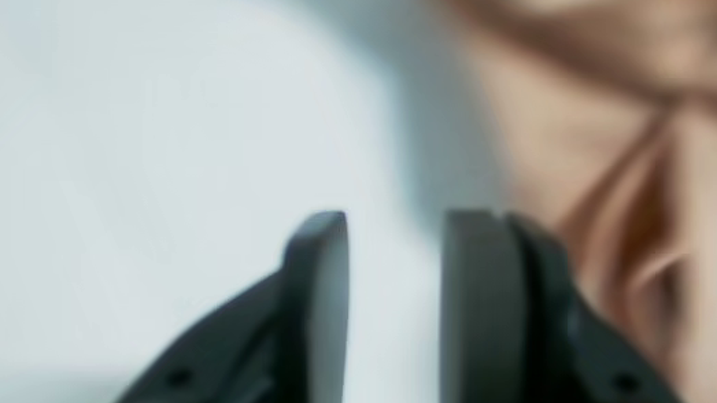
Which has the larger distance to the camera, the spot at pixel (398, 354) or the spot at pixel (45, 350)? Reply in plain English. Farther: the spot at pixel (45, 350)
Range to the spot at pixel (313, 185)? Reply in plain English. It's 187 millimetres away.
how far away is the spot at pixel (679, 133) from the camera in this shot
Reply in plain English. Estimated at 166 millimetres.
Tell me the distance from the camera to the spot at pixel (59, 36). Reply in plain English. It's about 217 millimetres away.
distance camera the spot at pixel (170, 30)
Reply in plain English. 207 millimetres, roughly.
How far is the spot at pixel (246, 166) from where the picture was taken? Reply in plain English. It's 193 millimetres away.
The spot at pixel (59, 36) is how far from the spot at pixel (398, 354)? Reply in plain English. 128 millimetres
